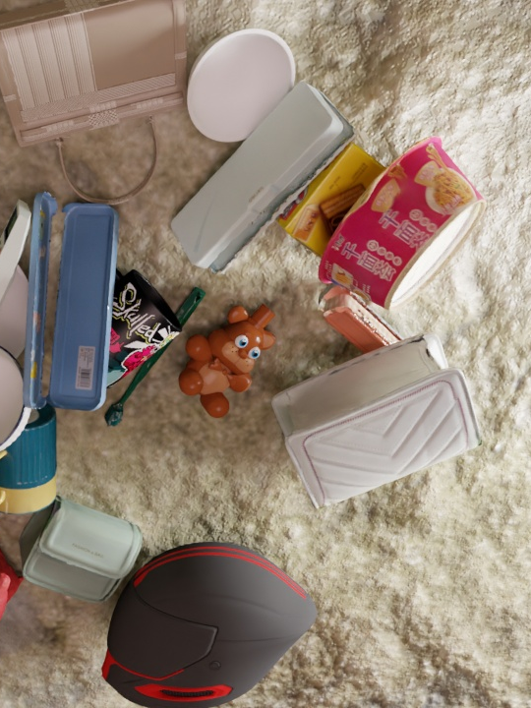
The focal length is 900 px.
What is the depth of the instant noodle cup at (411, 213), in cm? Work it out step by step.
Endpoints: (440, 139), (323, 282)
True span ≈ 18.2 cm
Apparent span = √((440 − 323)² + (282 − 139)²) = 185 px
Distance = focal length × true span ÷ apparent span = 900 × 18.2 ÷ 185 = 88.5 cm
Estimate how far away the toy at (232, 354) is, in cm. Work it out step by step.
Endpoints: (266, 305), (190, 396)
True span ≈ 12.9 cm
Apparent span = √((266 − 190)² + (396 − 305)²) = 119 px
Distance = focal length × true span ÷ apparent span = 900 × 12.9 ÷ 119 = 97.6 cm
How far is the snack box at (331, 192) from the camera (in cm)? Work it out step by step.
Endpoints: (365, 150), (296, 240)
True span ≈ 11.3 cm
Apparent span = √((365 − 296)² + (240 − 150)²) = 113 px
Distance = focal length × true span ÷ apparent span = 900 × 11.3 ÷ 113 = 90.0 cm
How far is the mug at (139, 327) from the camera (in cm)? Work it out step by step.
Endpoints: (130, 270), (121, 378)
True span ≈ 11.3 cm
Apparent span = √((130 − 121)² + (378 − 270)²) = 108 px
Distance = focal length × true span ÷ apparent span = 900 × 11.3 ÷ 108 = 94.2 cm
